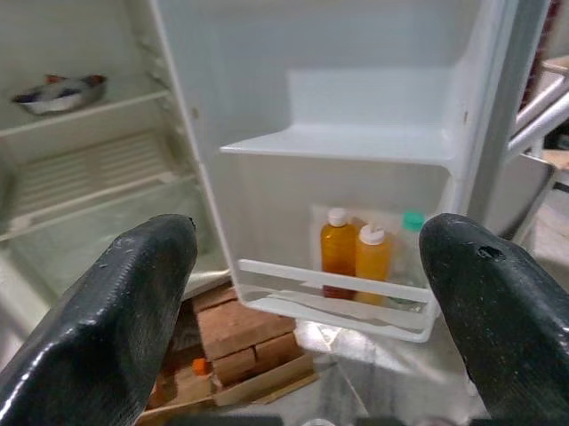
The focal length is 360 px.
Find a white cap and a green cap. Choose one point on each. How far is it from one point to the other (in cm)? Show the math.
White cap: pixel (372, 237), depth ≈ 56.9 cm
Green cap: pixel (413, 219), depth ≈ 52.4 cm
Difference across the image ≈ 5.8 cm
Depth difference = 56.9 - 52.4 = 4.5 cm
Distance = √(difference across the image² + depth difference²) = √(5.8² + 4.5²) = 7.3 cm
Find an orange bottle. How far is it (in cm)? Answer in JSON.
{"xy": [339, 235], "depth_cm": 59.8}
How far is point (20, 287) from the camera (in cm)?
70.0
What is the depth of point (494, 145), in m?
0.387
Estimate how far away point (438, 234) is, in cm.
9.2
